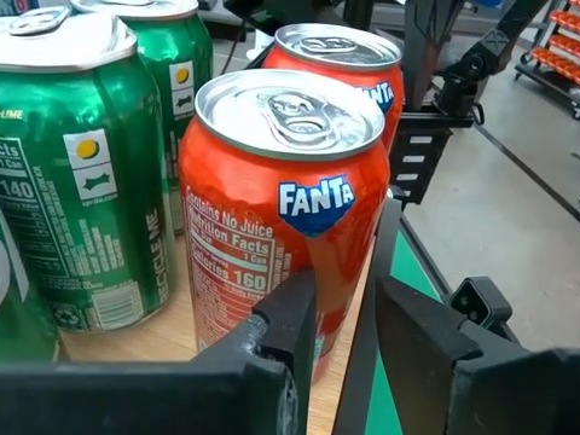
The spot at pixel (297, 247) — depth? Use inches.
4.2 inches from the camera.
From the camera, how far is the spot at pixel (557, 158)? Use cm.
259.8 centimeters from the camera.
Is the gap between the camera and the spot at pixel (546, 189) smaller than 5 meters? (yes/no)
Yes
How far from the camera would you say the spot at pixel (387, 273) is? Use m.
The depth is 0.197 meters.
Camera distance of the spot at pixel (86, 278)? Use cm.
Estimated at 15.5 centimeters.
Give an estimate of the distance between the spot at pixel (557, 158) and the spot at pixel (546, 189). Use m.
They're about 0.473 meters apart.
